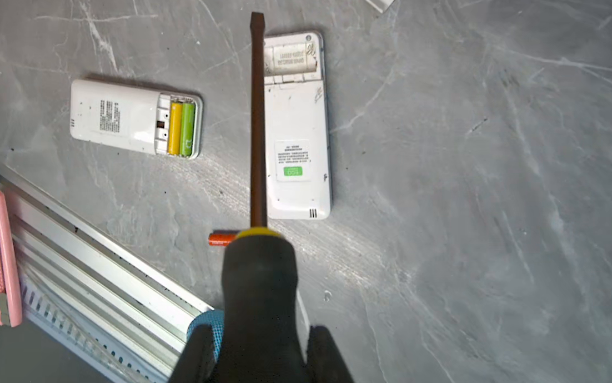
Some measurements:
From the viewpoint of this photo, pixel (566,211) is 29.2cm away.
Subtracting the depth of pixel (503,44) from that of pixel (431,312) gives 5.7cm.
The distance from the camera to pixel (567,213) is 29.2cm.
